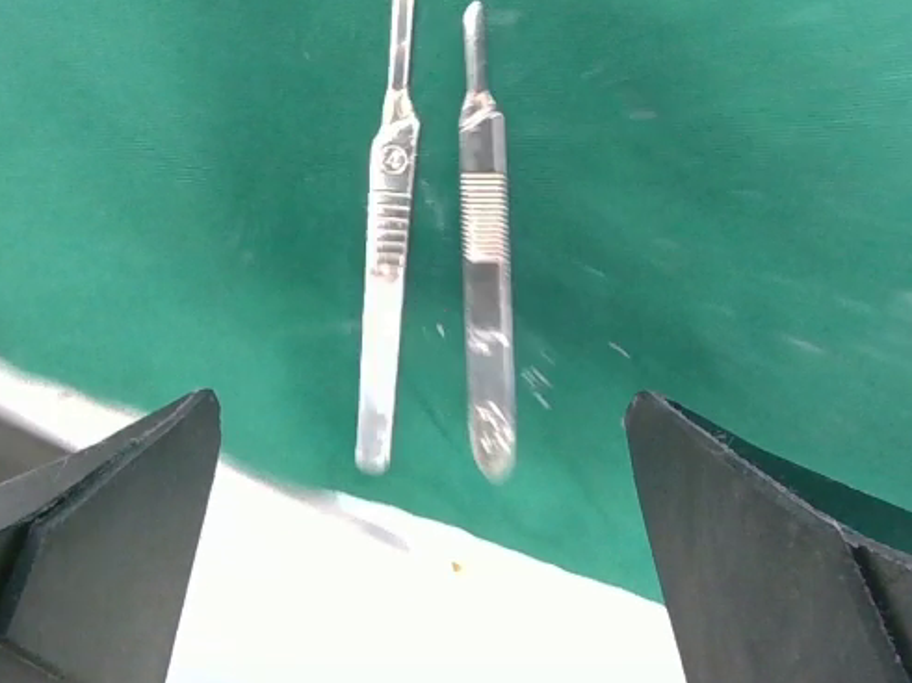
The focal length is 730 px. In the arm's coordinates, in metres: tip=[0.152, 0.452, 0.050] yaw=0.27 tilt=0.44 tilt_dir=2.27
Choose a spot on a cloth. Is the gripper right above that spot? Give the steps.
Cloth: pixel (751, 60)
Where the gripper would land: (449, 336)
Error right in the image ≈ 0.058 m
Error up in the image ≈ 0.066 m
Image right, in the arm's axes = (cos(yaw), sin(yaw)) = (cos(0.27), sin(0.27)) = (0.964, 0.267)
Image up, in the arm's axes = (-sin(yaw), cos(yaw)) = (-0.267, 0.964)
Move = error right × image right + error up × image up = 0.058 × (0.964, 0.267) + 0.066 × (-0.267, 0.964) = (0.038, 0.079) m
Goal = tip + move = (0.152, 0.452) + (0.038, 0.079) = (0.190, 0.531) m
Distance to move = √(0.038² + 0.079²) = 0.088 m
Lined up (within 0.02 m)? 0.088 ≥ 0.02, so no
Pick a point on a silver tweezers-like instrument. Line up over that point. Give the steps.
Silver tweezers-like instrument: pixel (396, 143)
Where the gripper would land: (449, 336)
Error right in the image ≈ -0.012 m
Error up in the image ≈ 0.047 m
Image right, in the arm's axes = (cos(yaw), sin(yaw)) = (cos(0.27), sin(0.27)) = (0.964, 0.267)
Image up, in the arm's axes = (-sin(yaw), cos(yaw)) = (-0.267, 0.964)
Move = error right × image right + error up × image up = -0.012 × (0.964, 0.267) + 0.047 × (-0.267, 0.964) = (-0.024, 0.042) m
Goal = tip + move = (0.152, 0.452) + (-0.024, 0.042) = (0.128, 0.494) m
Distance to move = √((-0.024)² + 0.042²) = 0.048 m
Lined up before moving (within 0.02 m)? 0.048 ≥ 0.02, so no
